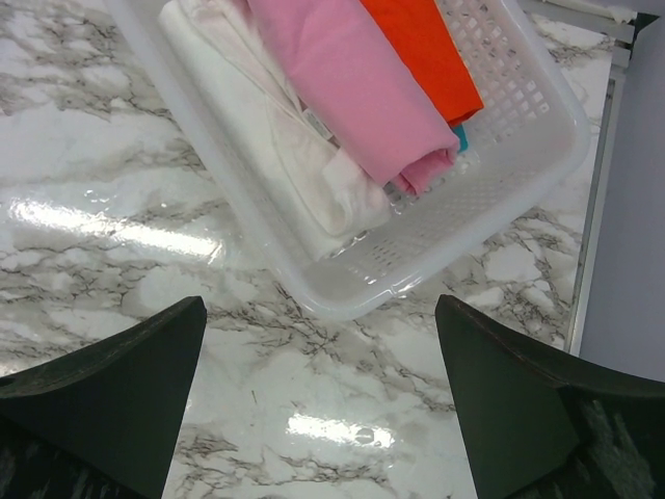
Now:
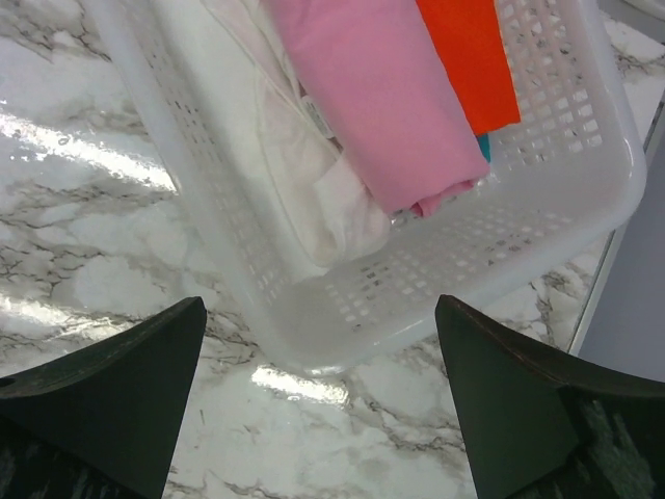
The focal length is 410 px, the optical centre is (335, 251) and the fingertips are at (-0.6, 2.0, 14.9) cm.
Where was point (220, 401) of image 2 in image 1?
[268, 381]
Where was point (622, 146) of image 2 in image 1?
[564, 106]
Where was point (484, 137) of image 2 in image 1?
[459, 127]
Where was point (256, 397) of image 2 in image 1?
[298, 375]
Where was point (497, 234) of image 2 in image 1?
[480, 199]
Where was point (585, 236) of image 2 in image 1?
[548, 180]
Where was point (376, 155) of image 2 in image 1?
[365, 140]
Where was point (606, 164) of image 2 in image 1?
[556, 124]
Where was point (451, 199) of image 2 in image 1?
[440, 181]
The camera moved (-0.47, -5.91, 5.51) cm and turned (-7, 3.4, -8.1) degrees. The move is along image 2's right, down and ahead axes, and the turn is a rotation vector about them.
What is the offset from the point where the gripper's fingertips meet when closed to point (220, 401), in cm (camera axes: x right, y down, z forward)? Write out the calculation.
Same point in image 1: (268, 381)
Lens distortion: small
Corrected for the turn = (268, 381) rotated by (7, -3.4, 8.1) degrees = (231, 317)
Parallax in y = 317 - 401 = -84 px
Pixels from centre = 317 - 251 = 66 px
Depth = (focal length · move down - pixels from centre · move ahead) / parallax = (410 · (-5.91) - 66 · 5.51) / (-84) = (-2423.1 - 363.66) / (-84) = -2786.76 / (-84) = 33.2 cm
Right of the camera = (x - centre x) · depth / focal length = (220 - 335) · 33.2 / 410 = -9.3 cm
Down from the camera = (y - centre y) · depth / focal length = (401 - 251) · 33.2 / 410 = 12.1 cm
From the fingertips = (right, down, depth) - fingertips = (-9.3, 12.1, 33.2) - (-0.6, 2.0, 14.9) = (-8.7, 10.1, 18.3) cm
Between the fingers? no
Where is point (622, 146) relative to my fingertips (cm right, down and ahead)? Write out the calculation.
Same point in image 1: (564, 106)
Lens distortion: small
Corrected for the turn = (564, 106) rotated by (7, -3.4, 8.1) degrees = (565, 86)
Parallax in y = 86 - 146 = -60 px
Pixels from centre = 86 - 251 = -165 px
Depth = (focal length · move down - pixels from centre · move ahead) / parallax = (410 · (-5.91) - (-165) · 5.51) / (-60) = (-2423.1 - (-909.15)) / (-60) = -1513.95 / (-60) = 25.2 cm
Right of the camera ≈ 18.0 cm
Down from the camera ≈ -6.6 cm
From the fingertips = (right, down, depth) - fingertips = (18.0, -6.6, 25.2) - (-0.6, 2.0, 14.9) = (18.6, -8.6, 10.3) cm
Between the fingers? no
